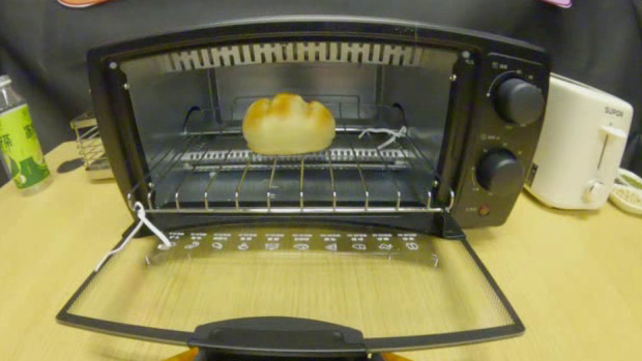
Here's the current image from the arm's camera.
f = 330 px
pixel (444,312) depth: 0.200 m
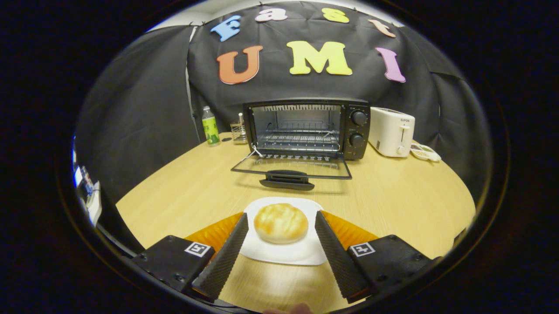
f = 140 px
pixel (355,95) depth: 0.611 m
